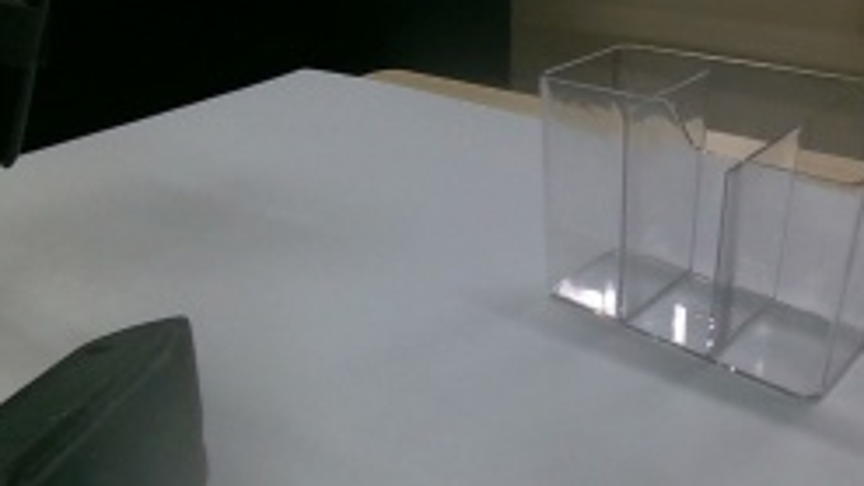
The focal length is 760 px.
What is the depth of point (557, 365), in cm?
30.2
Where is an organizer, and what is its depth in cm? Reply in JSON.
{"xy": [729, 162], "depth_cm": 25.4}
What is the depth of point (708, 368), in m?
0.295
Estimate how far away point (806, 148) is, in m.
0.290
